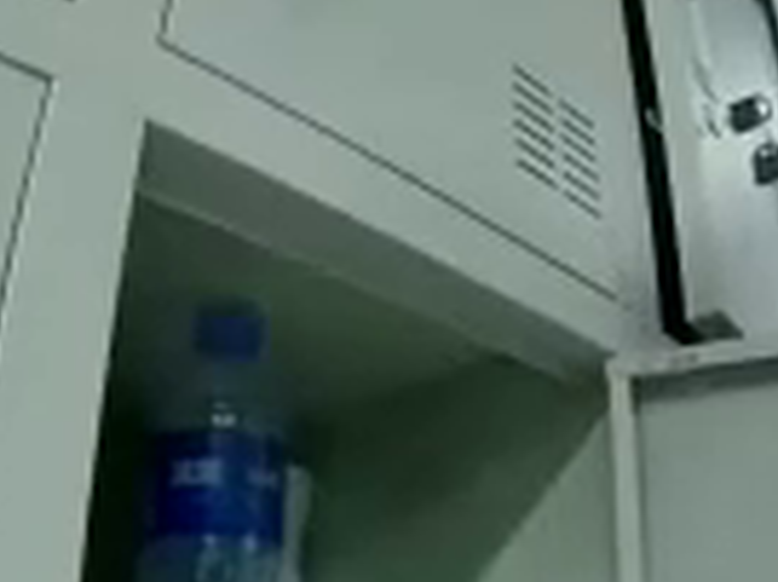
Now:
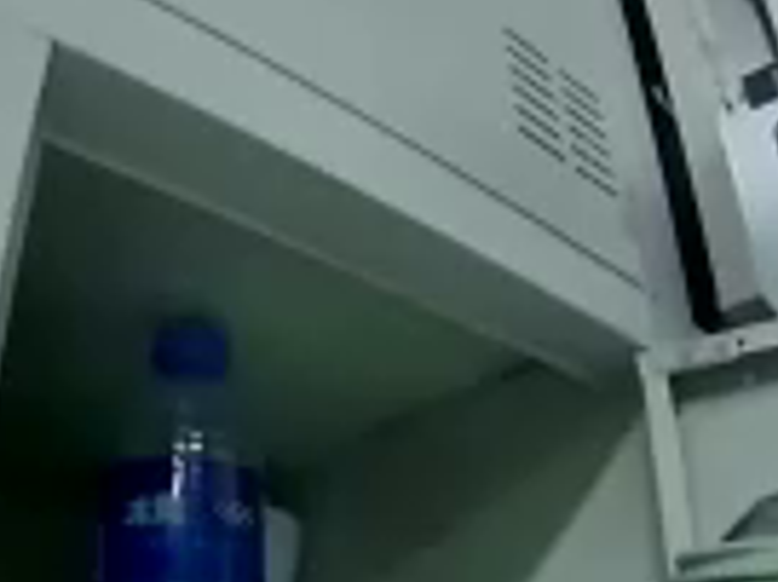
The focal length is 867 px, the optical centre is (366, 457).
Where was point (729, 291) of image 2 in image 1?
[694, 303]
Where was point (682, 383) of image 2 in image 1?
[642, 387]
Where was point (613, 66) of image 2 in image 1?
[610, 90]
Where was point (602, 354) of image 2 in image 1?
[577, 358]
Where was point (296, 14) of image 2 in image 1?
[335, 76]
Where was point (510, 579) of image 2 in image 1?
[489, 542]
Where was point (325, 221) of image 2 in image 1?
[351, 256]
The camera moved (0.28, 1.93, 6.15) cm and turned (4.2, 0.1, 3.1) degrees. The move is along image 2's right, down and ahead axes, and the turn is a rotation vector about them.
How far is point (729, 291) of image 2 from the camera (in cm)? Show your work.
Match in image 1: (694, 303)
Lens distortion: too large to triangulate
Estimated depth: about 36.4 cm
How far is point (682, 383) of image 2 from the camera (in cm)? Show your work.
Match in image 1: (642, 387)
Lens distortion: too large to triangulate
Estimated depth: about 32.5 cm
